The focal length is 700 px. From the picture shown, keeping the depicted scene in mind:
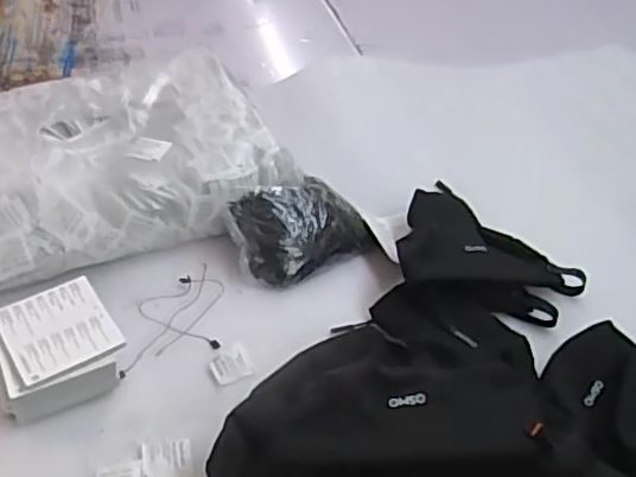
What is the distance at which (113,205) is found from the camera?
74.0 centimetres

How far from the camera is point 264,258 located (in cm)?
75.7

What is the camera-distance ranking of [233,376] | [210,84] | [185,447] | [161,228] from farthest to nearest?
[210,84] → [161,228] → [233,376] → [185,447]

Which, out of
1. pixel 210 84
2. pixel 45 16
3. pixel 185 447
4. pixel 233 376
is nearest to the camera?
pixel 185 447

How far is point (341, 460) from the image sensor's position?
48.5 cm

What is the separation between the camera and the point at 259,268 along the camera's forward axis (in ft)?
2.49

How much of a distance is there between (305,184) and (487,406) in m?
0.37

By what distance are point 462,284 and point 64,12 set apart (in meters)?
0.94

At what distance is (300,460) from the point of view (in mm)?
485

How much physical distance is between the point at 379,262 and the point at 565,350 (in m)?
0.21

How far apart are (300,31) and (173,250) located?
68.2cm

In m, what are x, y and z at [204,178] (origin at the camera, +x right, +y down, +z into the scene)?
(-0.124, -0.066, 0.769)

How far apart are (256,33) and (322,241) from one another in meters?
0.68

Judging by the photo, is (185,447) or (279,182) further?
(279,182)

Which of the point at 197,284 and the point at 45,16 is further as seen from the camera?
the point at 45,16

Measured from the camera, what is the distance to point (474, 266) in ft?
2.40

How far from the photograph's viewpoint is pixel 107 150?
0.79 m

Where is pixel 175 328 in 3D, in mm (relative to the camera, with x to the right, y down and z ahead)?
(-145, 91, 713)

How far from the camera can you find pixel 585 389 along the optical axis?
660mm

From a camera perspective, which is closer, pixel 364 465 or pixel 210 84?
pixel 364 465

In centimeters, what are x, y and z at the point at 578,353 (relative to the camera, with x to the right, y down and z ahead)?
(25.2, 11.1, 68.5)

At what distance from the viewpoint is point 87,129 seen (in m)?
0.83

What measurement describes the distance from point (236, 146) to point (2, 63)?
1.758 feet
